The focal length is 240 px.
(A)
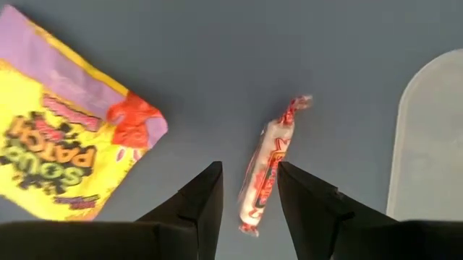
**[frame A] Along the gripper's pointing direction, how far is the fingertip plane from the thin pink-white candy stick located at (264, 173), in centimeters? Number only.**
1.0

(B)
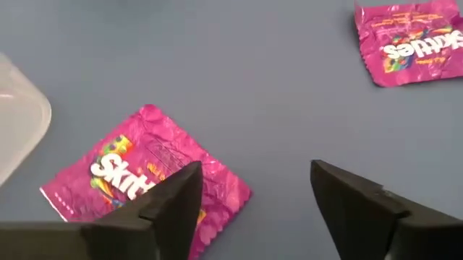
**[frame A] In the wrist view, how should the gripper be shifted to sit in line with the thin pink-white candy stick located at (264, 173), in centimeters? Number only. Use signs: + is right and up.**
(0.6, -0.6)

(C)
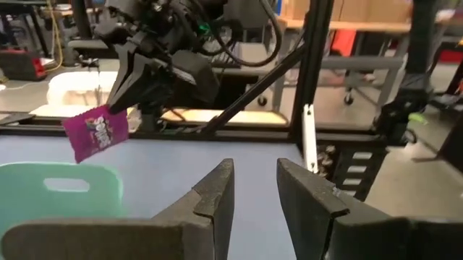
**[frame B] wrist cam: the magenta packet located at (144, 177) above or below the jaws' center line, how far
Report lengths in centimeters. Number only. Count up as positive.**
-1.3

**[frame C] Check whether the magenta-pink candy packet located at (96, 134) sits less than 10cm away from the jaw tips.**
No

